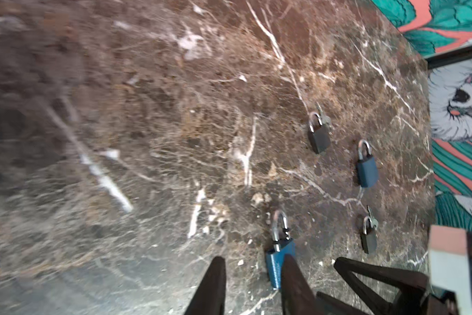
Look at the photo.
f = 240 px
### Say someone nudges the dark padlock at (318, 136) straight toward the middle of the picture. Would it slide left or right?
Left.

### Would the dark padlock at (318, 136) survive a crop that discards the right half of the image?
No.

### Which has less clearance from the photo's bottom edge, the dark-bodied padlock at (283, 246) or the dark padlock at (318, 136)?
The dark-bodied padlock.

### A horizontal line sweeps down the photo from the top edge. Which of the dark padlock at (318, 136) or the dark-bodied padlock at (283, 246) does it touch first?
The dark padlock.

